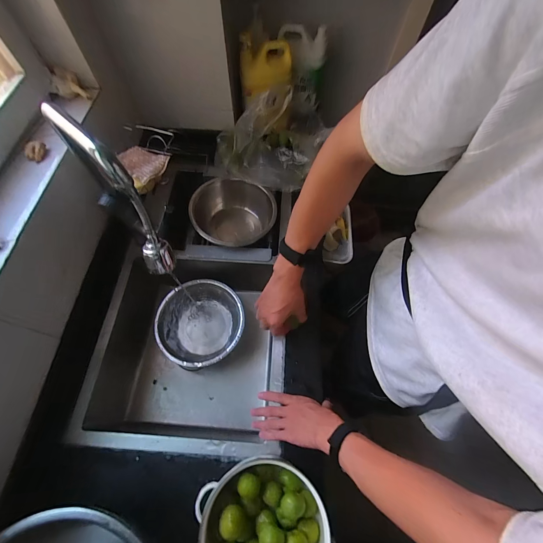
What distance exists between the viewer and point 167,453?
0.529m

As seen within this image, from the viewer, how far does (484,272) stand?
28.7cm

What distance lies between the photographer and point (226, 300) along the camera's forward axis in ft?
2.588

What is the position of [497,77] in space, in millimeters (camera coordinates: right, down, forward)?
(156, -134, 190)

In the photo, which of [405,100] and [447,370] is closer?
[405,100]

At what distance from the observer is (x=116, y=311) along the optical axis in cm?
72.0

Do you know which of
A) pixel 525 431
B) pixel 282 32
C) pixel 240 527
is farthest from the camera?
pixel 282 32

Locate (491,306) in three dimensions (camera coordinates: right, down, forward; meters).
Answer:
(0.217, 0.035, 0.271)

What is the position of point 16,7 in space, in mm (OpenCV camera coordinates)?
(-481, -497, 519)

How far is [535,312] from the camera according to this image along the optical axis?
21.4 cm

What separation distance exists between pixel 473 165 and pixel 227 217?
27.78 inches

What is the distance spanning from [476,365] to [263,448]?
16.42 inches

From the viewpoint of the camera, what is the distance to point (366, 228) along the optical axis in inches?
54.30

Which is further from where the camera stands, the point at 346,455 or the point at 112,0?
the point at 112,0

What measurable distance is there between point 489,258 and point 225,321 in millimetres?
644

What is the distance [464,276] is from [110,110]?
930 mm

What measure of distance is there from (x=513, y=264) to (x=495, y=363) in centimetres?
11.2

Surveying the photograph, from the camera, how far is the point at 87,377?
2.105 feet

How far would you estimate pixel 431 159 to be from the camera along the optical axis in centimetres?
27.6

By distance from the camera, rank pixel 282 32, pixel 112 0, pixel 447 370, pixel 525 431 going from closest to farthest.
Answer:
1. pixel 525 431
2. pixel 447 370
3. pixel 112 0
4. pixel 282 32

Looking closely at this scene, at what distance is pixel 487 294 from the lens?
28.0 centimetres

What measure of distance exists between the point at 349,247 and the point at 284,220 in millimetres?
226

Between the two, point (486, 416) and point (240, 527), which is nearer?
point (486, 416)
